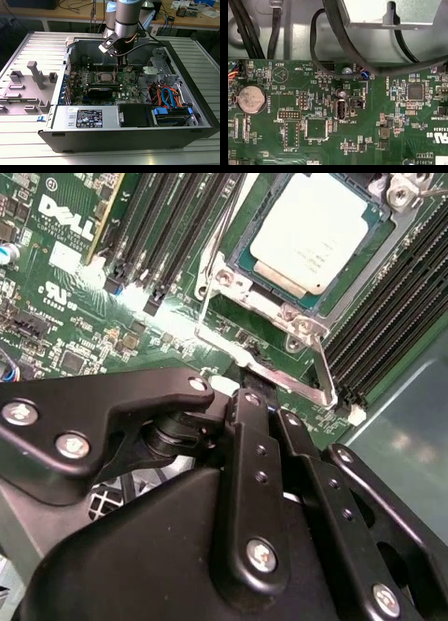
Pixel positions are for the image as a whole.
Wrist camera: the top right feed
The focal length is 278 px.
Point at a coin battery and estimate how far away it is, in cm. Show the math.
Location: (251, 99)
Edge pixels: (241, 89), (261, 109)
Apparent size = sqrt((261 - 241)**2 + (109 - 89)**2) = 28 px
Actual size ~ 2.1 cm
Depth = focal length * actual size / apparent size = 278 * 2.1 / 28 = 20.9 cm
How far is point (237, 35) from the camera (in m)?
0.226
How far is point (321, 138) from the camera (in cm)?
20.7
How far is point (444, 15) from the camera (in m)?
0.225
